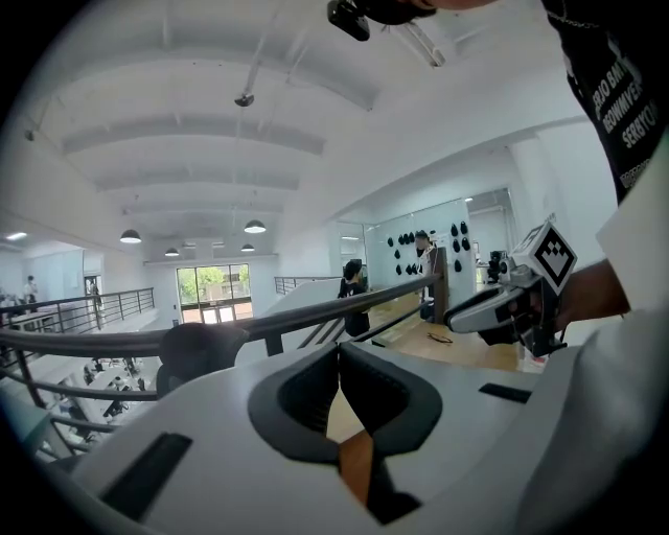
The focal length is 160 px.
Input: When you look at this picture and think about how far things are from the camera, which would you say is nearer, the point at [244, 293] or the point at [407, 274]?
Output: point at [407, 274]
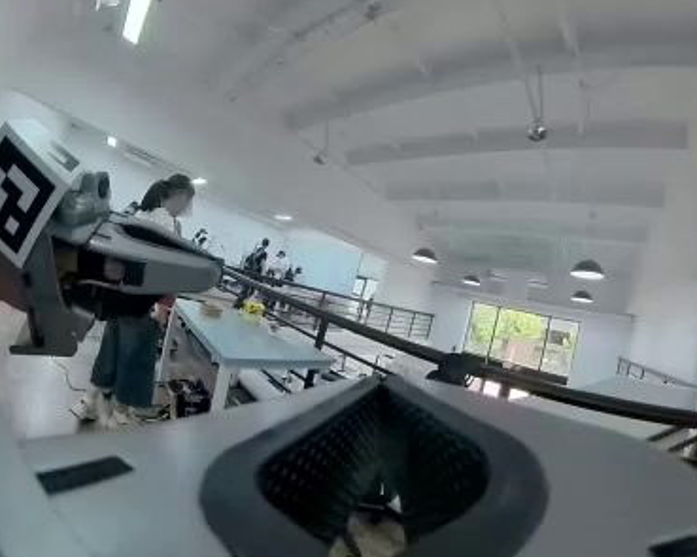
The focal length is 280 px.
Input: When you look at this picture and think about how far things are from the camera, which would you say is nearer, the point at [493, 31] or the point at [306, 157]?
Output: point at [493, 31]
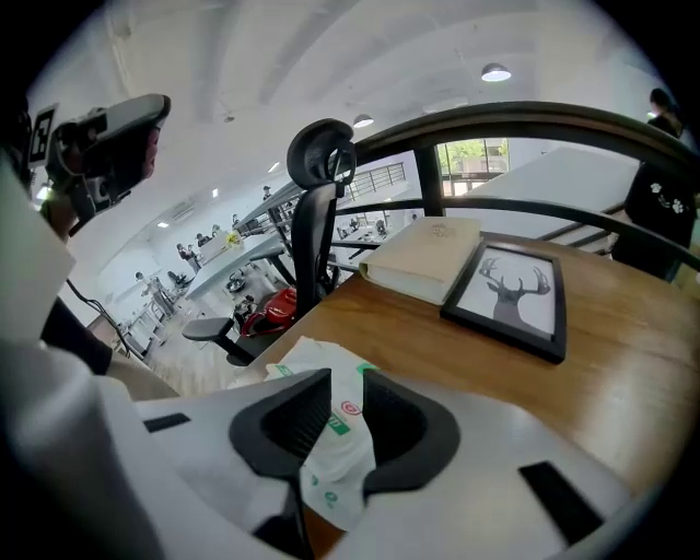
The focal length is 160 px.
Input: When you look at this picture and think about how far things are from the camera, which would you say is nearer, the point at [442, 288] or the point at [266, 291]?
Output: point at [442, 288]
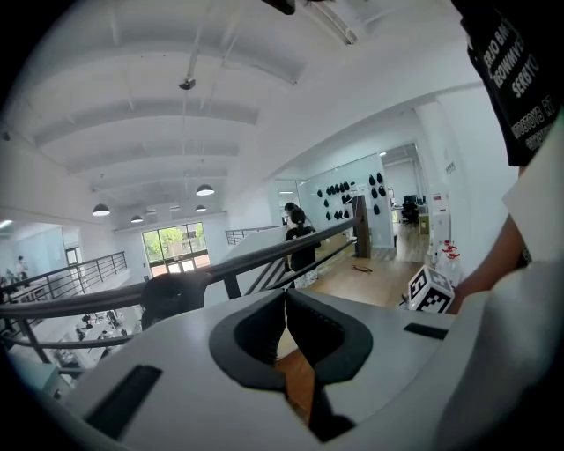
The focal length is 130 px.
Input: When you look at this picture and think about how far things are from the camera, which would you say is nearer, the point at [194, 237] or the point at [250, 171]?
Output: point at [250, 171]
